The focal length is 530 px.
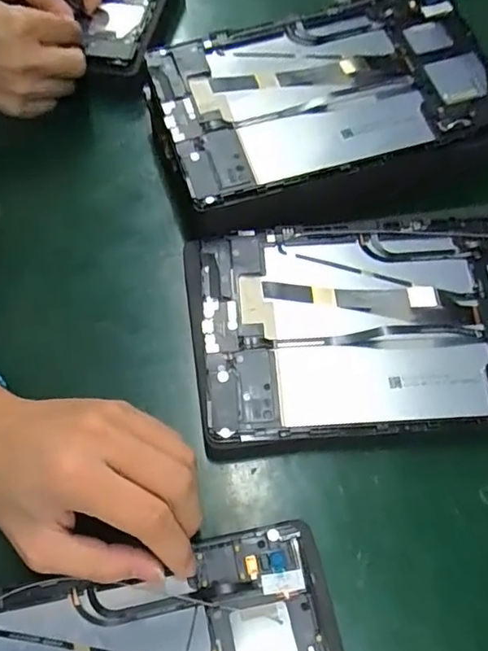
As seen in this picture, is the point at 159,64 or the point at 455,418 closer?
the point at 455,418

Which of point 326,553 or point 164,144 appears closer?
point 326,553

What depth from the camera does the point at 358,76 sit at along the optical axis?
0.418 m

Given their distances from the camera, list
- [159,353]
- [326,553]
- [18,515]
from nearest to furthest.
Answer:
[18,515] → [326,553] → [159,353]

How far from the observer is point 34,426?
280mm

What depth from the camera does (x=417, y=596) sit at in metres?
0.307

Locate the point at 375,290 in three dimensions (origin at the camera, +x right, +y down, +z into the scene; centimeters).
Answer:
(8.7, -2.1, 36.9)

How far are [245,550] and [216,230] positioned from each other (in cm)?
21.2

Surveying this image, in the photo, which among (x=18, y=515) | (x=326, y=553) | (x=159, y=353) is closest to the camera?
(x=18, y=515)

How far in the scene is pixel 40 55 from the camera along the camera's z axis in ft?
1.363

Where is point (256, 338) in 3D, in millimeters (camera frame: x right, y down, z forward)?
(7, 11, 348)

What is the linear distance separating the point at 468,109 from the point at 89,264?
290 mm

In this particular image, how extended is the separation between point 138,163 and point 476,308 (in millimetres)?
275

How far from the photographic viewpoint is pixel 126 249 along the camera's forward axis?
0.410 metres

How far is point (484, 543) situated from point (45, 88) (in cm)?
45.0

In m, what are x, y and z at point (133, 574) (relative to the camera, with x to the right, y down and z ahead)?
(-0.059, 0.134, 0.268)

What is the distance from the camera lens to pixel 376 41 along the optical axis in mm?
435

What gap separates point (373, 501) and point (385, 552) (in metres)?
0.030

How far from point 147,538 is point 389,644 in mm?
160

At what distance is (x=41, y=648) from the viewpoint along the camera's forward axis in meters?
0.262

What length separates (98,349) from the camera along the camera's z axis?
0.374m

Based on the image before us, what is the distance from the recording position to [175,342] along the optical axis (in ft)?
1.217
